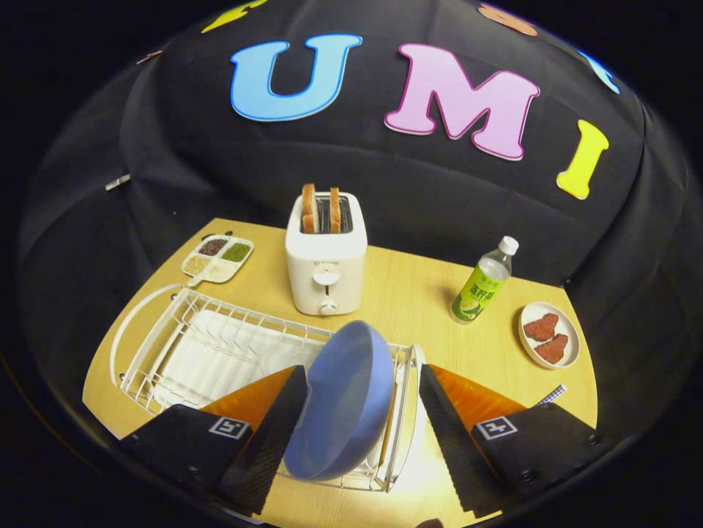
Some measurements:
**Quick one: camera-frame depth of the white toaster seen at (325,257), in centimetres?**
I'd estimate 33.3 cm.

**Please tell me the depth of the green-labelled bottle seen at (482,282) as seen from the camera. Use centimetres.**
About 35.5 cm from the camera.

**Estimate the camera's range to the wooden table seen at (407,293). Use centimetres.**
Somewhere near 48.6 cm.

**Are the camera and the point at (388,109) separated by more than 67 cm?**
No.

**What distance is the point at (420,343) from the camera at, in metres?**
0.395 m, roughly.

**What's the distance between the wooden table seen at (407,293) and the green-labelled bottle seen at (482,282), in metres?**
Straight line: 0.170 m.

